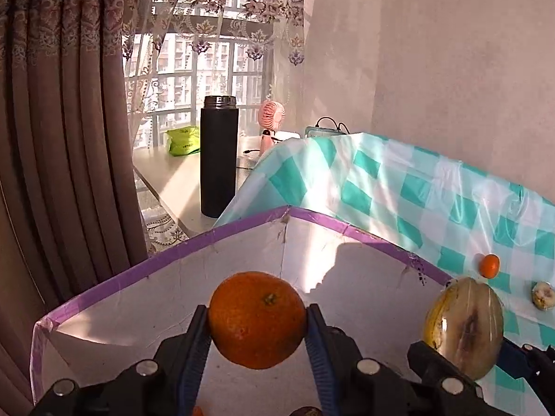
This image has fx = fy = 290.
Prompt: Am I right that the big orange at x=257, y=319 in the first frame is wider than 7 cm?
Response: no

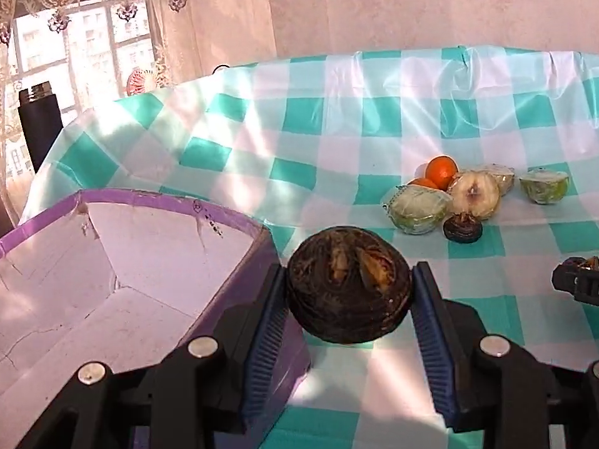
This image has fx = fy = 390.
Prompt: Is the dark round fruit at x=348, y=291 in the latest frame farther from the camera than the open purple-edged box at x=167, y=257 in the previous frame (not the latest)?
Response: no

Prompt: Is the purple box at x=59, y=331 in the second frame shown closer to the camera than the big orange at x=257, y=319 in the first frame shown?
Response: no

